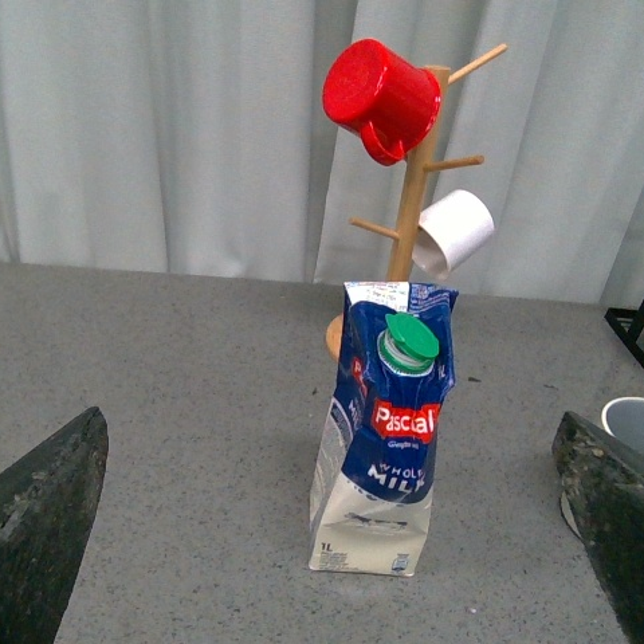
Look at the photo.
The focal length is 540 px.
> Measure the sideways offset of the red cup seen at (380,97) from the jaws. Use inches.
Right by 3 in
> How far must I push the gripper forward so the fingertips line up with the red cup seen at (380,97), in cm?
Around 35 cm
